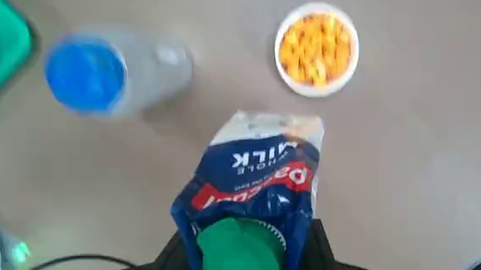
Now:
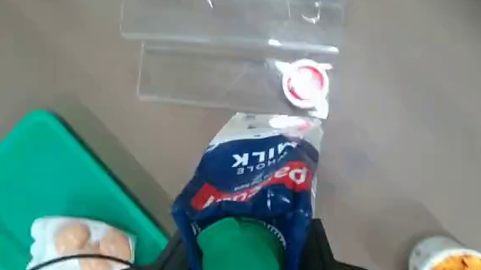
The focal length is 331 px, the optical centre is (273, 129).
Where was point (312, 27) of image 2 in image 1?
out of view
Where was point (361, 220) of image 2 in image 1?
[232, 2]
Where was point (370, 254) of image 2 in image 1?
[242, 39]
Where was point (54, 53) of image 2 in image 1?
out of view
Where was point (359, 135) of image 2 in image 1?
out of view
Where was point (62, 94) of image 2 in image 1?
out of view
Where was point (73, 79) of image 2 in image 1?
out of view
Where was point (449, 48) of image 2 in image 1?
out of view
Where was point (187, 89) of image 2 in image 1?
out of view
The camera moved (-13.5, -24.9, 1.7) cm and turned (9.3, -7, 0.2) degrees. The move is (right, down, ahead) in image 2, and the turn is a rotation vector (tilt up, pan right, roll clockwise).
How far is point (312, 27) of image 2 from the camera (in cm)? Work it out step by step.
Same point in image 1: out of view, so can't triangulate
Depth by eye ≈ 49.3 cm
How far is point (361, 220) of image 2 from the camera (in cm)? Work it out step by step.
Same point in image 1: (232, 2)
Lens distortion: small
Corrected for the turn = (232, 2) rotated by (-9.3, 7, -0.2) degrees = (273, 61)
Parallax in y = 61 - 220 = -159 px
Pixels from centre = 61 - 129 = -68 px
Depth = (focal length × move down - pixels from centre × move ahead) / parallax = (331 × (-24.9) - (-68) × 1.7) / (-159) = (-8241.9 - (-115.6)) / (-159) = -8126.3 / (-159) = 51.1 cm
